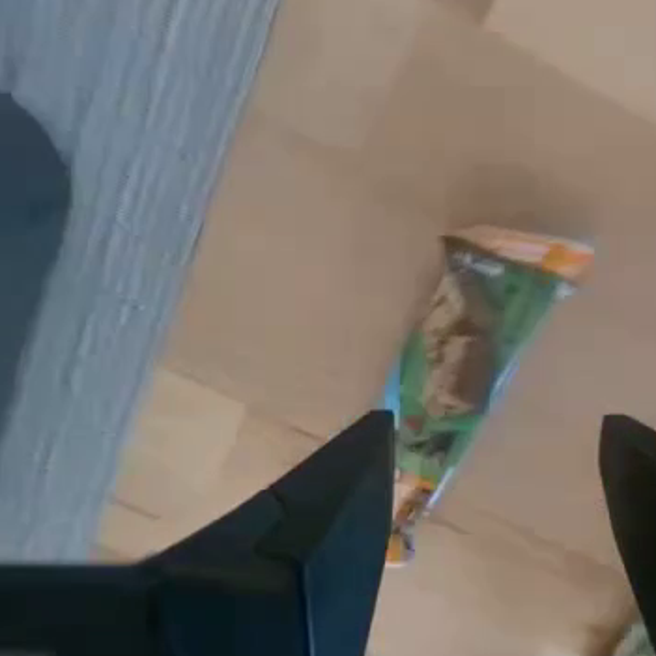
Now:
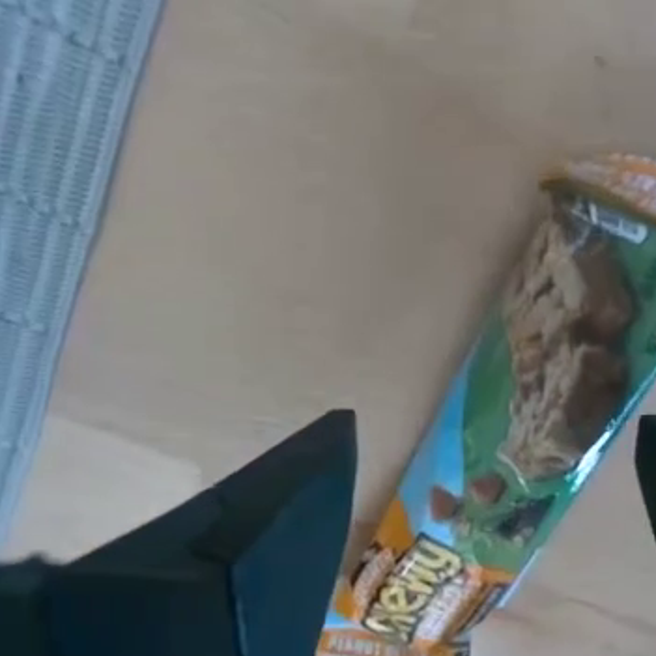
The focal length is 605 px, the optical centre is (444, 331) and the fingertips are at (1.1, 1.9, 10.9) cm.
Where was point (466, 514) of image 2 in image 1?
[401, 440]
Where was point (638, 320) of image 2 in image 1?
[498, 322]
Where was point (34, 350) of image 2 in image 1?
[152, 327]
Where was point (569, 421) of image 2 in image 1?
[459, 382]
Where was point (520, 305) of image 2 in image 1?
[428, 311]
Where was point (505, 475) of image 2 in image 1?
[424, 416]
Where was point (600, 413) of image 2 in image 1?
[482, 379]
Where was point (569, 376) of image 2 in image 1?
[457, 355]
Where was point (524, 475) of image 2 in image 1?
[433, 416]
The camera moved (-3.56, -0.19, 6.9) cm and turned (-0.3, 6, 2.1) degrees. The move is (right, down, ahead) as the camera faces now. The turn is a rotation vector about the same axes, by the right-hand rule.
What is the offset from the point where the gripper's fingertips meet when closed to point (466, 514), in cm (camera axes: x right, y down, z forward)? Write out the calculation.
In image 1: (401, 440)
Lens distortion: small
With the camera's turn undone = (401, 440) rotated by (0.3, -6, -2.1) degrees = (341, 441)
Disparity in x = 341 - 466 = -125 px
Pixels from centre = 341 - 444 = -103 px
Depth = (focal length * move right - pixels from centre * move ahead) / disparity = (605 * (-3.56) - (-103) * 6.9) / (-125) = (-2153.8 - (-710.7)) / (-125) = -1443.1 / (-125) = 11.5 cm
Right of the camera = (x - centre x) * depth / focal length = (466 - 444) * 11.5 / 605 = 0.4 cm
Down from the camera = (y - centre y) * depth / focal length = (514 - 331) * 11.5 / 605 = 3.5 cm
Offset = (right, down, depth) - fingertips = (0.4, 3.5, 11.5) - (1.1, 1.9, 10.9) = (-0.7, 1.6, 0.6) cm
Would closing now pinch that exact spot? maybe
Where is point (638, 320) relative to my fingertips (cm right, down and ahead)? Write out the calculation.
In image 1: (498, 322)
Lens distortion: small
With the camera's turn undone = (498, 322) rotated by (0.3, -6, -2.1) degrees = (434, 318)
Disparity in x = 434 - 638 = -204 px
Pixels from centre = 434 - 444 = -10 px
Depth = (focal length * move right - pixels from centre * move ahead) / disparity = (605 * (-3.56) - (-10) * 6.9) / (-204) = (-2153.8 - (-69)) / (-204) = -2084.8 / (-204) = 10.2 cm
Right of the camera = (x - centre x) * depth / focal length = (638 - 444) * 10.2 / 605 = 3.3 cm
Down from the camera = (y - centre y) * depth / focal length = (320 - 331) * 10.2 / 605 = -0.2 cm
Offset = (right, down, depth) - fingertips = (3.3, -0.2, 10.2) - (1.1, 1.9, 10.9) = (2.2, -2.1, -0.7) cm
Would closing now pinch that exact spot? no
